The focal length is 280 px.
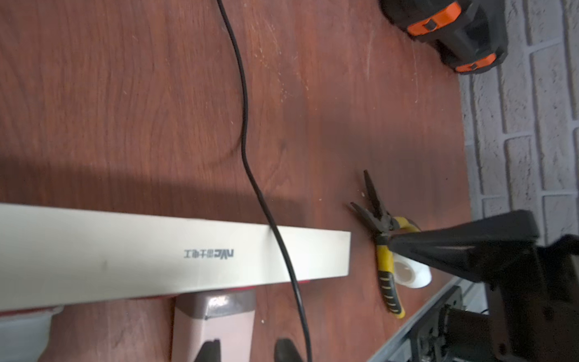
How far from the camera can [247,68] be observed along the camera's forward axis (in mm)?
194

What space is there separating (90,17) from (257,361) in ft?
0.689

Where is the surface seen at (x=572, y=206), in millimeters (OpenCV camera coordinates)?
(511, 46, 587)

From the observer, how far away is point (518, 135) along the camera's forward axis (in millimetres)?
623

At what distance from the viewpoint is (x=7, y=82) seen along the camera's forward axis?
9.7 centimetres

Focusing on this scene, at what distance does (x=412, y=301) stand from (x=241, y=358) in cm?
30.5

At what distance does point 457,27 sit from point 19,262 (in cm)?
49.1

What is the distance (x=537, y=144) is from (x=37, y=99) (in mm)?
765

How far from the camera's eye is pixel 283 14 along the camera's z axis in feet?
0.753

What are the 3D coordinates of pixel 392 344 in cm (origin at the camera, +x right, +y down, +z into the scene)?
(11.6, 17.7, 33.3)

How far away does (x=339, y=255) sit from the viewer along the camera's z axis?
0.198m

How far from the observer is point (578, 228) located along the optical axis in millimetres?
583

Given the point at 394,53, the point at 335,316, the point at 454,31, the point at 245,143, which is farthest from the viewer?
the point at 454,31

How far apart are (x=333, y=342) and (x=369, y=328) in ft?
0.212

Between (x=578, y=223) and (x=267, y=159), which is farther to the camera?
(x=578, y=223)

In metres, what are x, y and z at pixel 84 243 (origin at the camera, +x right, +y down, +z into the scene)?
(-0.071, 0.020, 0.086)

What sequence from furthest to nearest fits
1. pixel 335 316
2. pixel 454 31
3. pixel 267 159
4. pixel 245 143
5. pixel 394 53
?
pixel 454 31
pixel 394 53
pixel 335 316
pixel 267 159
pixel 245 143

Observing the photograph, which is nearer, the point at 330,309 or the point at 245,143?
the point at 245,143

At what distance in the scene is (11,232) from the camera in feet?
0.239

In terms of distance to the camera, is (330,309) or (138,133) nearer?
(138,133)

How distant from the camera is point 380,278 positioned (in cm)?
31.3

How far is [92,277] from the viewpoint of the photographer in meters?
0.087

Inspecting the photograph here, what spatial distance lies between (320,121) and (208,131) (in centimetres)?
12.1
